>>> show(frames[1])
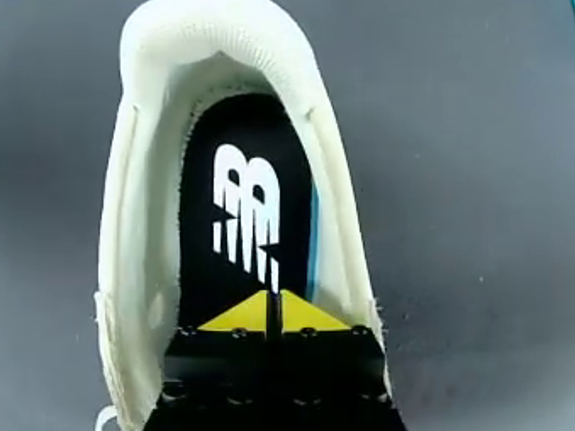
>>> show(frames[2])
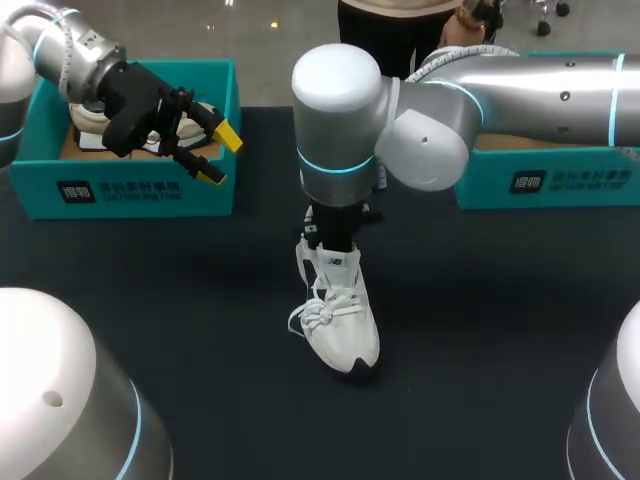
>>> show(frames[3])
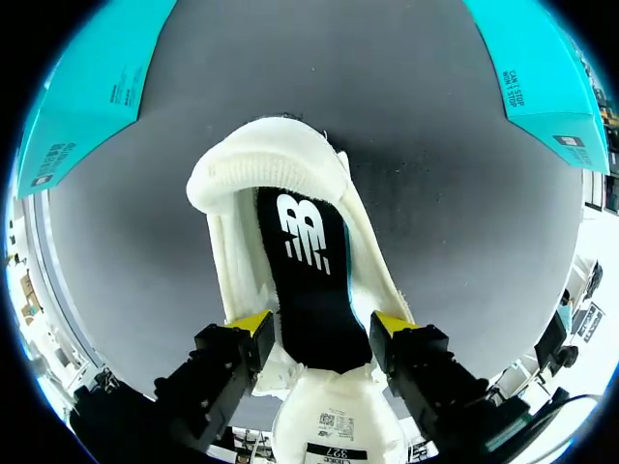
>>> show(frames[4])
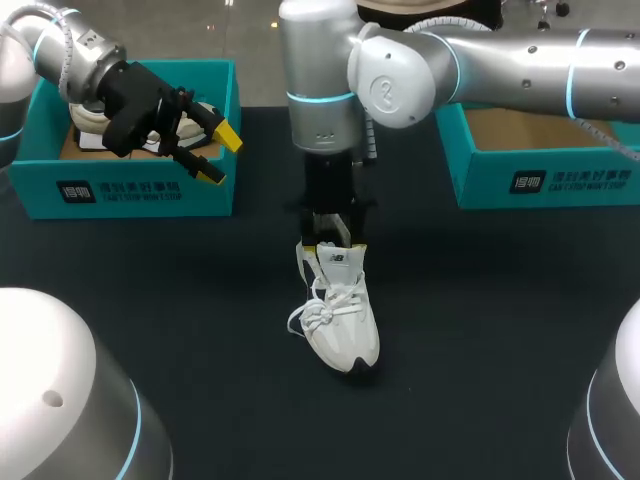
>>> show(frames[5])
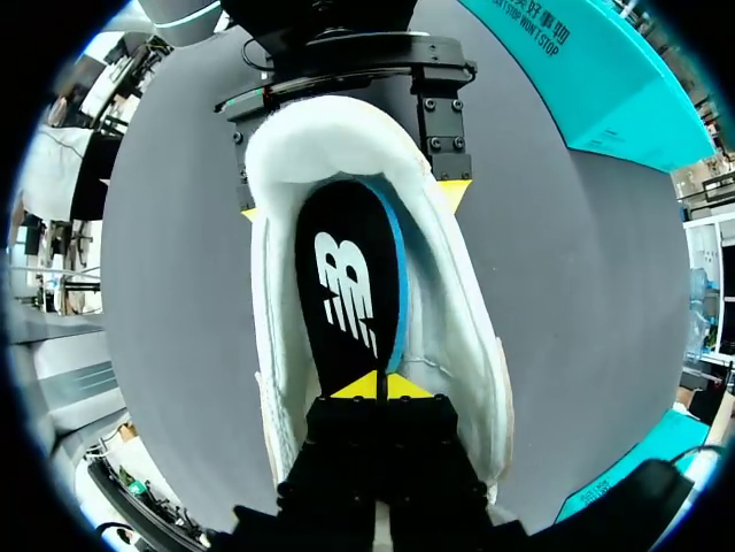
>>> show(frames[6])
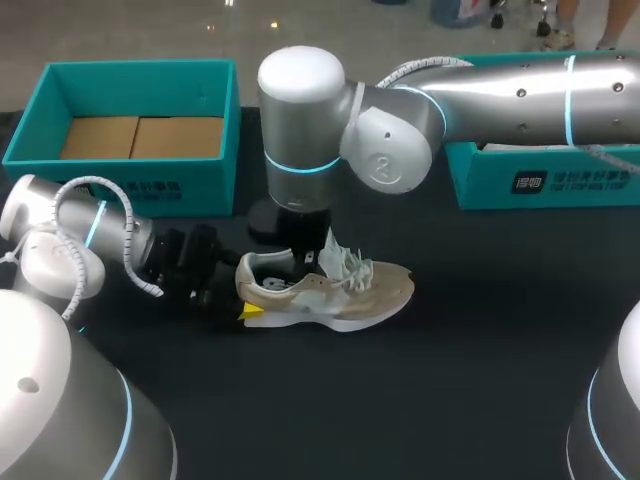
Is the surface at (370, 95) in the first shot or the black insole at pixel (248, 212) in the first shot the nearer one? black insole at pixel (248, 212) in the first shot
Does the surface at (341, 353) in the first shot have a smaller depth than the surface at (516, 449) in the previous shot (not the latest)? Yes.
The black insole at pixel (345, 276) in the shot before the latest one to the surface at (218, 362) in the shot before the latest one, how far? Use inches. 6.1
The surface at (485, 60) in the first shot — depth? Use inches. 7.4
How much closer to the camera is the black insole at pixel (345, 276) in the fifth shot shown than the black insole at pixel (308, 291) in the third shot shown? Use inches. 1.2
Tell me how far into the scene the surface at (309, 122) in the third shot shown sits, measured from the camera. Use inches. 5.6
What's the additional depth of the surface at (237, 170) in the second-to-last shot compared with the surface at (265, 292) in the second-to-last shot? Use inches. 3.4
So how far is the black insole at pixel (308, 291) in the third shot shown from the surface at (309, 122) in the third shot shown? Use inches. 5.1
